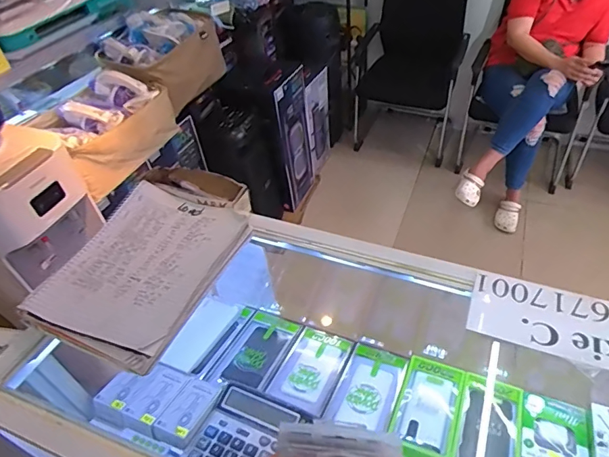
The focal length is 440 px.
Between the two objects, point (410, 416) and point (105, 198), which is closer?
point (410, 416)

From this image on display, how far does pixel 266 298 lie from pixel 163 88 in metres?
1.025

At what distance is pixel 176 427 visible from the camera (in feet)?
2.275

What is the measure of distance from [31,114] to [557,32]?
222.3 centimetres

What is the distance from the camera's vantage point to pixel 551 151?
2.484 metres

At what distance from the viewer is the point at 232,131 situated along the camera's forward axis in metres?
1.811

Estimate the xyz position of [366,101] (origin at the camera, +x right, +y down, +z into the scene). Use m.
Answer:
(0.406, -0.827, 2.829)

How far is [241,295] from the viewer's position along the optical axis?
938 mm

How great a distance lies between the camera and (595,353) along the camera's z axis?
0.495 m

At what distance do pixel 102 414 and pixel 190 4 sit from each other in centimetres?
197.5

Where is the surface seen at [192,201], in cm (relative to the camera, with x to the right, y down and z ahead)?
(-17.2, -4.2, 70.1)

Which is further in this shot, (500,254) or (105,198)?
(500,254)

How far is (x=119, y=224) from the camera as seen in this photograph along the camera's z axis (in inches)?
26.79

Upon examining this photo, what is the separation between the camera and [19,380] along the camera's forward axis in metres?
0.592

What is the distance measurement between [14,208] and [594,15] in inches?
93.68

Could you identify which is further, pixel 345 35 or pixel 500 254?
pixel 345 35

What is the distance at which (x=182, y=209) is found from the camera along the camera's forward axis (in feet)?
2.284

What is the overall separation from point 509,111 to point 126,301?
1864 mm

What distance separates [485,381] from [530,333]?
0.264 metres

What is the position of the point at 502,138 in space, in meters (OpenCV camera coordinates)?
(0.868, -0.392, 1.845)

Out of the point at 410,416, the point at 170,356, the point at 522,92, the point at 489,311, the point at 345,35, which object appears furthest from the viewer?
the point at 345,35

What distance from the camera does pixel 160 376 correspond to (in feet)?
2.527

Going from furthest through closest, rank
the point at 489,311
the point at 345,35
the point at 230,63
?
the point at 345,35
the point at 230,63
the point at 489,311
